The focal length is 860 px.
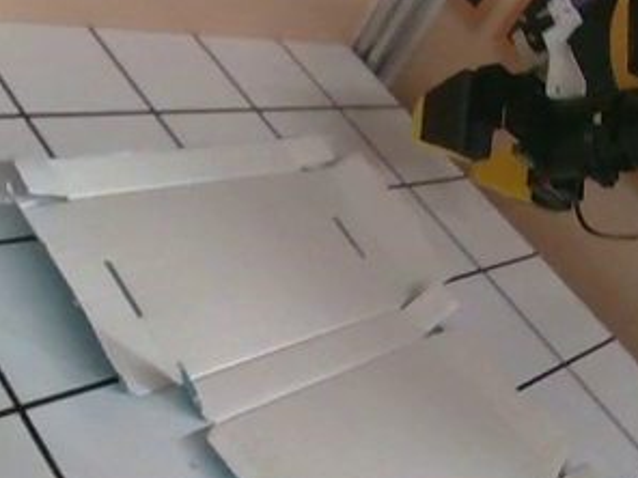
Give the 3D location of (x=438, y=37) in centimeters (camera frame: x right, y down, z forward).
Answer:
(12.0, -20.0, 84.9)

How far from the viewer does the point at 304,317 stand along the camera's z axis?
21.22 inches

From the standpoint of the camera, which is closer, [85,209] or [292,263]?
[85,209]

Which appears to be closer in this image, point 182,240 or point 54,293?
point 54,293

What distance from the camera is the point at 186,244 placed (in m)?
0.54

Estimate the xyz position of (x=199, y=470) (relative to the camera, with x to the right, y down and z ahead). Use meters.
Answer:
(-0.058, 0.114, 0.418)

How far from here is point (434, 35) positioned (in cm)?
85.3

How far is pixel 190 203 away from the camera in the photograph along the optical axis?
0.57 meters

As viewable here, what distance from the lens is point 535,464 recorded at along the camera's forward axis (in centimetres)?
54.0

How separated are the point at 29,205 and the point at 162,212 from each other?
8.4cm

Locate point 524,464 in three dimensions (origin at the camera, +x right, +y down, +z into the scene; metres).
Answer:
(0.132, 0.145, 0.535)

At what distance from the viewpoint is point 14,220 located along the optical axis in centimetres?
48.1

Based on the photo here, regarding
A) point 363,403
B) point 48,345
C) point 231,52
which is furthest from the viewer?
point 231,52

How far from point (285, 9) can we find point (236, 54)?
2.89 inches

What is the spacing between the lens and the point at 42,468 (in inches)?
14.94

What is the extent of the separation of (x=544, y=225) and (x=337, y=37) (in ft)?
0.91

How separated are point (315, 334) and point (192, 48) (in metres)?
0.30

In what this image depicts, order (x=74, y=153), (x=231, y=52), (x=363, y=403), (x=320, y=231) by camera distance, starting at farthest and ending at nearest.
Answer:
(x=231, y=52)
(x=320, y=231)
(x=74, y=153)
(x=363, y=403)

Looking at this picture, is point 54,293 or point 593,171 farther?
point 593,171

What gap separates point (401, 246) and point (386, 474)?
0.725 feet

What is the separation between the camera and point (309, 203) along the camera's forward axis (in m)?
0.64

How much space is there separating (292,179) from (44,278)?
9.17 inches

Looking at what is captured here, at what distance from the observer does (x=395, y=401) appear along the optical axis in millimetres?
523
